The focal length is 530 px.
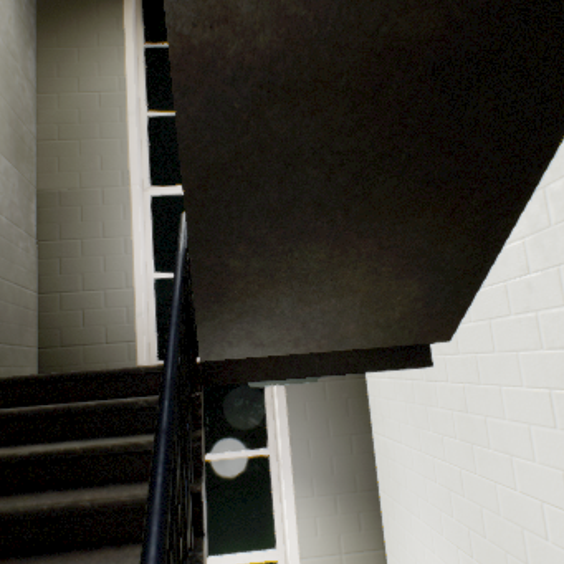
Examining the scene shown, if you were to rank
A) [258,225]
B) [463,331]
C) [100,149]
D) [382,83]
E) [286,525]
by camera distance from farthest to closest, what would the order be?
[100,149] → [286,525] → [463,331] → [258,225] → [382,83]

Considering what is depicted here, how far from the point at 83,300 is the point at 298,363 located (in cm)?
245

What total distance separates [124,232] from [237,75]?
3.57 meters

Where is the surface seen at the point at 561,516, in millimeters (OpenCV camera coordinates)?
(1176, 992, 2326)

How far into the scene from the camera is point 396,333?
3.09 m

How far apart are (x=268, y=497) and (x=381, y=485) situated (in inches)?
40.7

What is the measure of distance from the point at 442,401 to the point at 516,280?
3.90 ft

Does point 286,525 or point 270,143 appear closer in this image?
point 270,143

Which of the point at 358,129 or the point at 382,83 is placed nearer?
the point at 382,83

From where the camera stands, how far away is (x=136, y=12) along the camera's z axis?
5.54 meters

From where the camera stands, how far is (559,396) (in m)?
2.27

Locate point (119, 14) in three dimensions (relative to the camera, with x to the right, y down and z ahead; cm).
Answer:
(-169, -278, 534)

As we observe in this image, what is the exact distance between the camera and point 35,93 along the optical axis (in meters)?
5.05

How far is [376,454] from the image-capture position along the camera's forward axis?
16.2ft

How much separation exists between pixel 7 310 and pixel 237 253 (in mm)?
2609

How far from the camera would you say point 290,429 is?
4.91 m

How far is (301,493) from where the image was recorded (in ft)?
15.8

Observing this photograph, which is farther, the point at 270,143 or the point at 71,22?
the point at 71,22

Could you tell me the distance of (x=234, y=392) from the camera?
16.6ft

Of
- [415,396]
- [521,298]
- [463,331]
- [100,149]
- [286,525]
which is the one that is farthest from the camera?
[100,149]

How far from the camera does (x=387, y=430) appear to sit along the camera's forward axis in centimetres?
454

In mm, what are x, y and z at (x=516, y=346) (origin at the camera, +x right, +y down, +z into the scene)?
(1099, 302, 2554)

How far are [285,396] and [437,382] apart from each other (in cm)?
179
